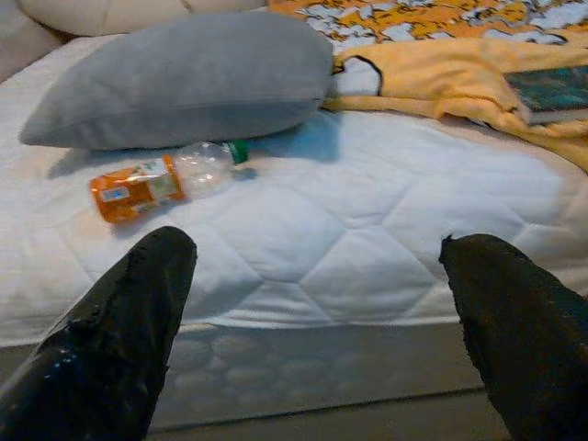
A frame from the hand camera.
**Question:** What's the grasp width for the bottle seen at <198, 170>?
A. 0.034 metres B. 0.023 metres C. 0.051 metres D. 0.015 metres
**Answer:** C.

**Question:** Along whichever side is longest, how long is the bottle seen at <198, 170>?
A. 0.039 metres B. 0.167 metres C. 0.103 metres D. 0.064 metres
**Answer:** B.

